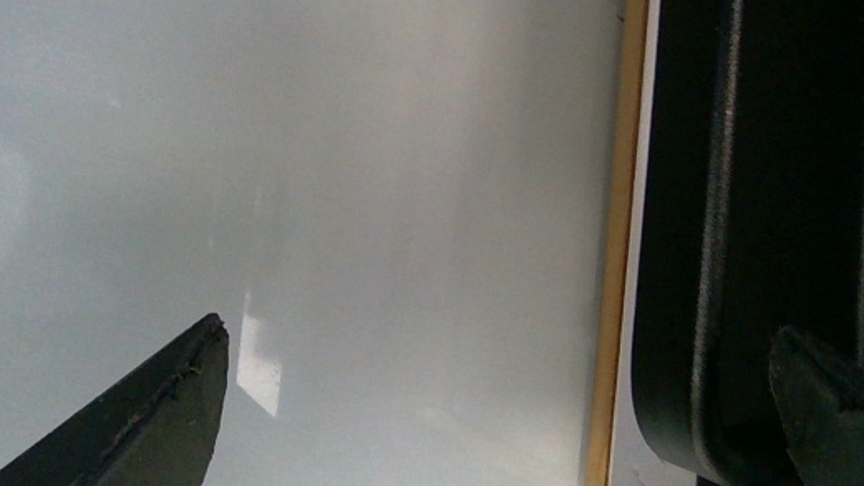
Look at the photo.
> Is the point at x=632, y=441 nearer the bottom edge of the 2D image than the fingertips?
Yep.
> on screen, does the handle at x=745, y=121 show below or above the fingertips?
The handle at x=745, y=121 appears above the fingertips in the camera image.
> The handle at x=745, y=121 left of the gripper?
nope
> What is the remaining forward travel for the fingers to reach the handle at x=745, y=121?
The handle at x=745, y=121 is 0.8 in ahead.
